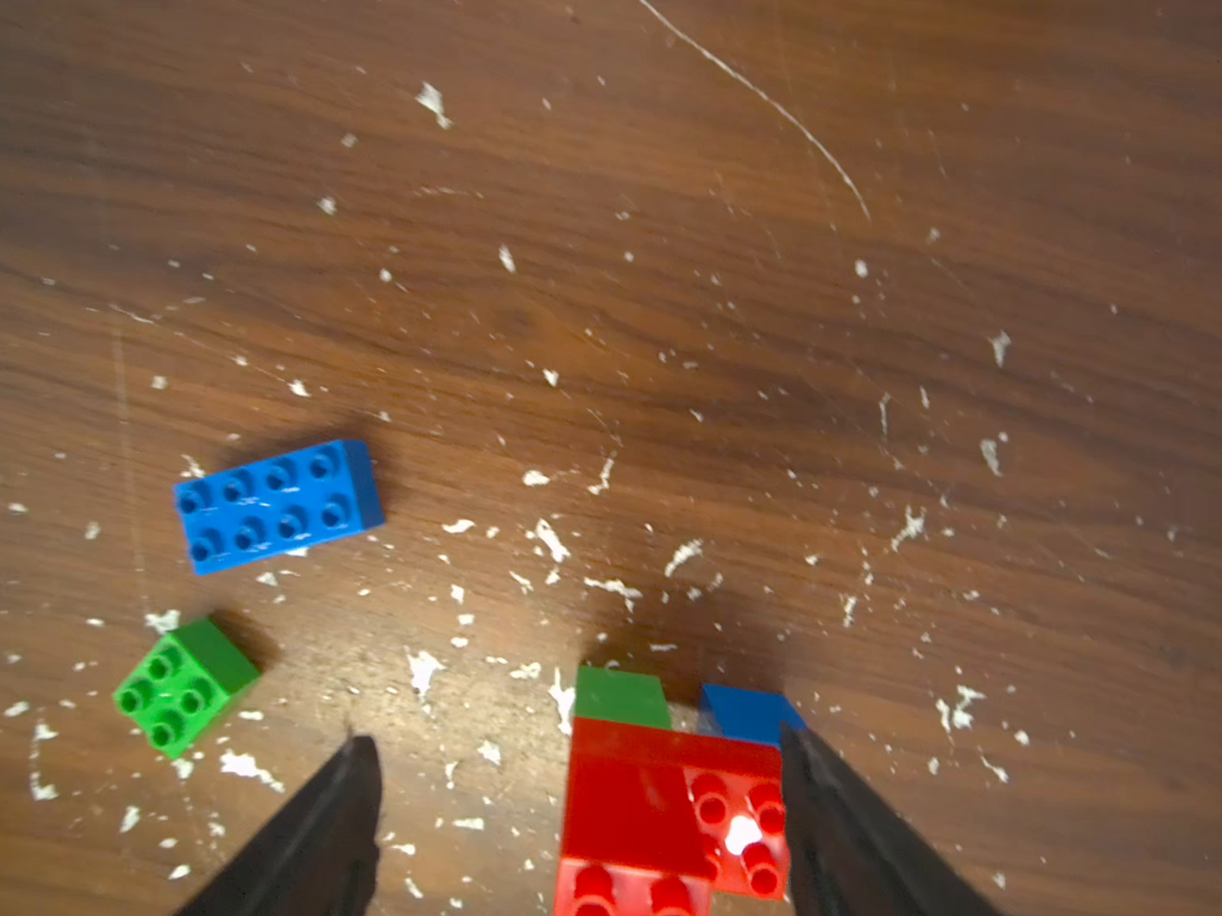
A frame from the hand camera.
(1) Is the long blue lego brick @ <295, 500> too wide to fit between the fingers when they open to 1 centimeter?
Solution: Yes
(2) Up or down in the image: which way must the green leg brick @ <195, 671> move to reach the long blue lego brick @ <295, 500>?
Solution: Up
